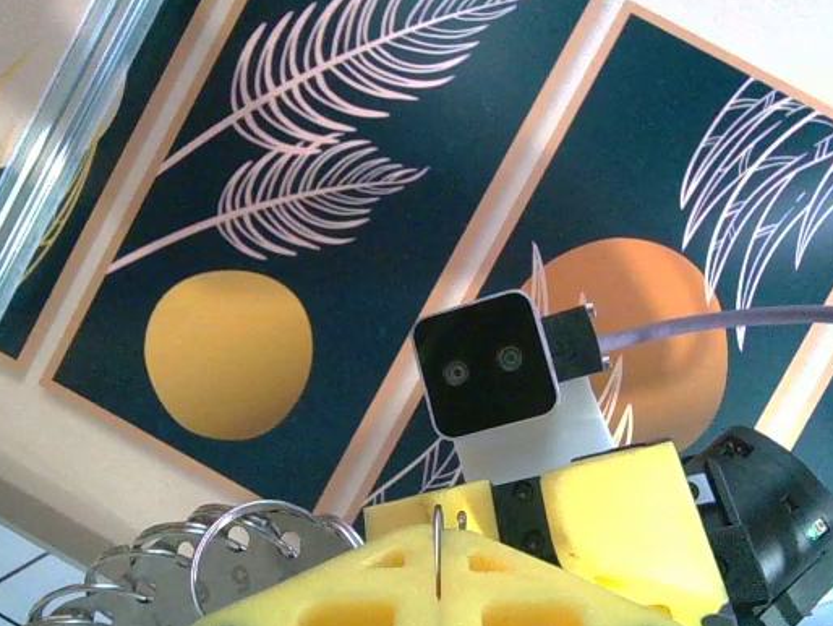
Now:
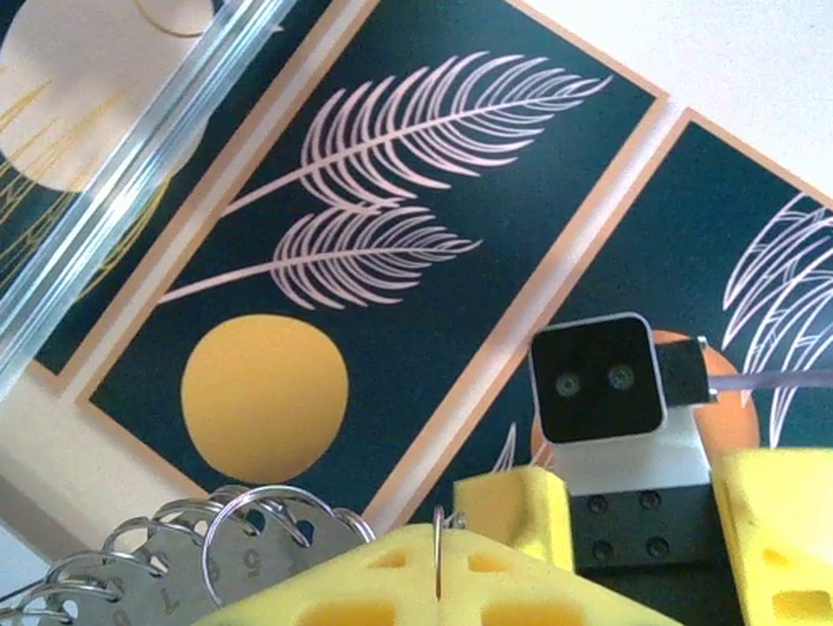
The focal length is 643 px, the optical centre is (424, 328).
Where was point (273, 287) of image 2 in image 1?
[222, 242]
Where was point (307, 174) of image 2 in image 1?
[239, 119]
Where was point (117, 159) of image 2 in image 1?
[36, 128]
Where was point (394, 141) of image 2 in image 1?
[325, 73]
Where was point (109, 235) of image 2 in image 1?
[44, 209]
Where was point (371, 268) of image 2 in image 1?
[319, 209]
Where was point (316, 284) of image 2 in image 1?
[265, 233]
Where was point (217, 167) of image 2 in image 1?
[145, 123]
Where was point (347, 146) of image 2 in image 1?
[277, 84]
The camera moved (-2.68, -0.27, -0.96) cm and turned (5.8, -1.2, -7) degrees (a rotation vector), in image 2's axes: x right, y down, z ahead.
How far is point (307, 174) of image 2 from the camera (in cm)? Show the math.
In image 1: (239, 119)
Lens distortion: small
With the camera's turn undone = (239, 119) rotated by (-5.8, 1.2, 7) degrees = (280, 170)
Parallax in x = 280 - 307 = -27 px
Pixels from centre = 280 - 424 = -144 px
Depth = (focal length * move right - pixels from centre * move ahead) / parallax = (643 * (-2.68) - (-144) * (-0.96)) / (-27) = (-1723.24 - 138.24) / (-27) = -1861.48 / (-27) = 68.9 cm
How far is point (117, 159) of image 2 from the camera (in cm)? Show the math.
In image 1: (36, 128)
Lens distortion: small
With the camera's turn undone = (36, 128) rotated by (-5.8, 1.2, 7) degrees = (87, 157)
Parallax in x = 87 - 117 = -30 px
Pixels from centre = 87 - 424 = -337 px
Depth = (focal length * move right - pixels from centre * move ahead) / parallax = (643 * (-2.68) - (-337) * (-0.96)) / (-30) = (-1723.24 - 323.52) / (-30) = -2046.76 / (-30) = 68.2 cm
